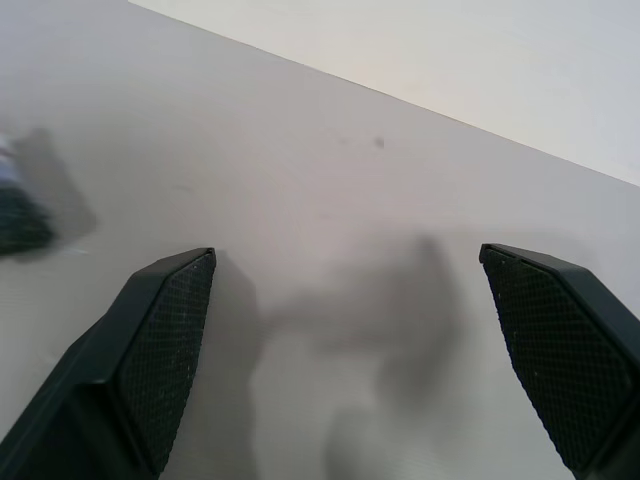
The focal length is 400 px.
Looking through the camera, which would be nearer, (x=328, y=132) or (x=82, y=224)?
(x=82, y=224)

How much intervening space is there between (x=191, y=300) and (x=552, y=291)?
0.230 feet

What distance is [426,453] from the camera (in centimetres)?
9.6

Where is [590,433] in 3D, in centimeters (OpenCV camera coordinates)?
(4.5, 3.1, 6.3)

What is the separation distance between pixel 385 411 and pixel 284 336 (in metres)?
0.032

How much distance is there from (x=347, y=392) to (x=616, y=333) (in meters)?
0.060

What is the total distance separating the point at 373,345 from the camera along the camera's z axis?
10.6 centimetres

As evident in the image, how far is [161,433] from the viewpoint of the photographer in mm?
67

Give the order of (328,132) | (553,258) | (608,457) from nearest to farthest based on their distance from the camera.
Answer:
(608,457), (553,258), (328,132)

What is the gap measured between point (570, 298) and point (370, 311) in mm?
52

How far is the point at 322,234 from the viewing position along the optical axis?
0.118 metres

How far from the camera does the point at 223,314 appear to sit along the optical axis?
101 millimetres

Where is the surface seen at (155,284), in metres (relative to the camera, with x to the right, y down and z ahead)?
(-0.028, 0.008, 0.070)

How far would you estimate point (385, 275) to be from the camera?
11.6cm

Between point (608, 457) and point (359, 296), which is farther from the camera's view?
point (359, 296)

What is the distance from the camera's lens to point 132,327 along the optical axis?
0.061 m

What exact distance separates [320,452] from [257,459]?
0.59 inches

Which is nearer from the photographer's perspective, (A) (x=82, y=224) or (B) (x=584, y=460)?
(B) (x=584, y=460)

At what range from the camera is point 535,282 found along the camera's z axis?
0.258 ft

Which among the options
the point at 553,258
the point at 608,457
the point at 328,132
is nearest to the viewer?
the point at 608,457

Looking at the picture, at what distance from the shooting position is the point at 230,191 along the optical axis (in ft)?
0.386

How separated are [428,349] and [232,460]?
5.7 centimetres

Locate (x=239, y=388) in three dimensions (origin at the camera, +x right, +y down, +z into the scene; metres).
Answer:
(-0.018, 0.035, 0.094)
